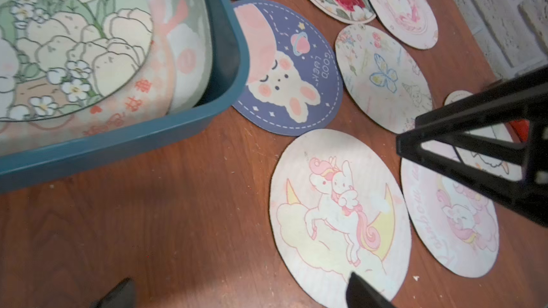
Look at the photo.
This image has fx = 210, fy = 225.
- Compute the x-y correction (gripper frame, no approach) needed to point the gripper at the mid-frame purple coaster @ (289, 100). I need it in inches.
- Go 2.1 inches to the right and 1.4 inches up.
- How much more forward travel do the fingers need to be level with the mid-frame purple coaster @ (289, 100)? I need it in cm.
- Still 18.6 centimetres.
